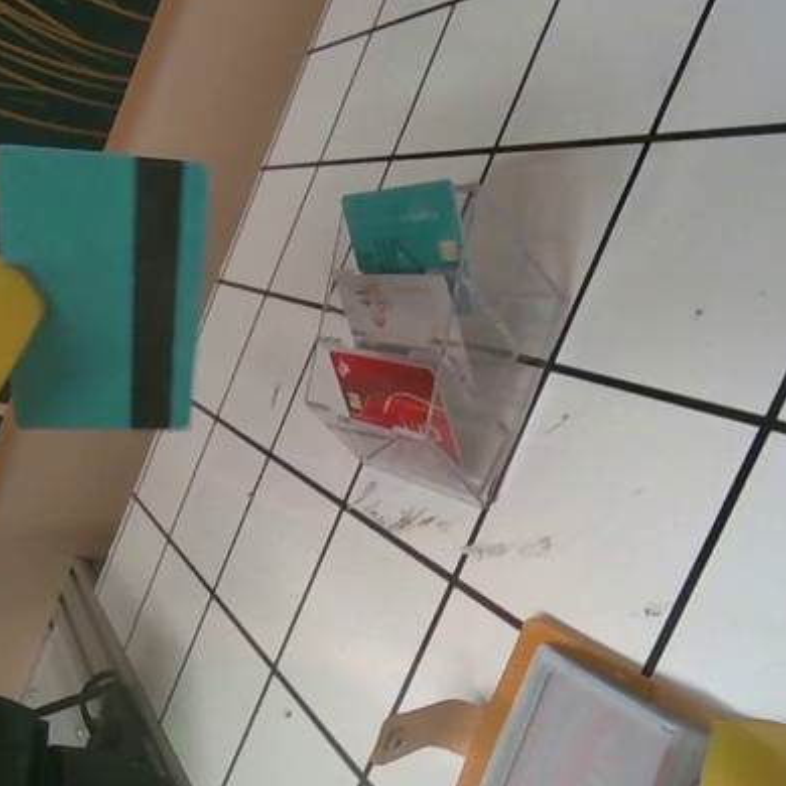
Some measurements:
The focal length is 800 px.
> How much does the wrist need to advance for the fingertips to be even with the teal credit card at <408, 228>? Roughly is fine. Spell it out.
twenty-nine centimetres
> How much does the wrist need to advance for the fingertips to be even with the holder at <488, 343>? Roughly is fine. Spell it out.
twenty-five centimetres
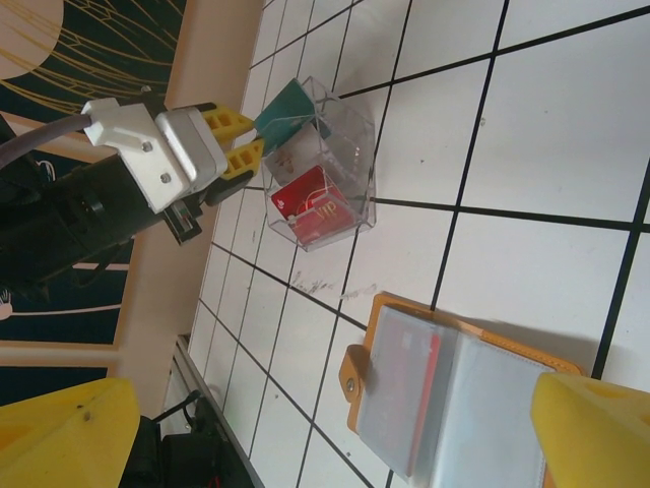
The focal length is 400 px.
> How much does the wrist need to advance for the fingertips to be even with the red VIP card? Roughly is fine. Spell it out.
twenty-six centimetres
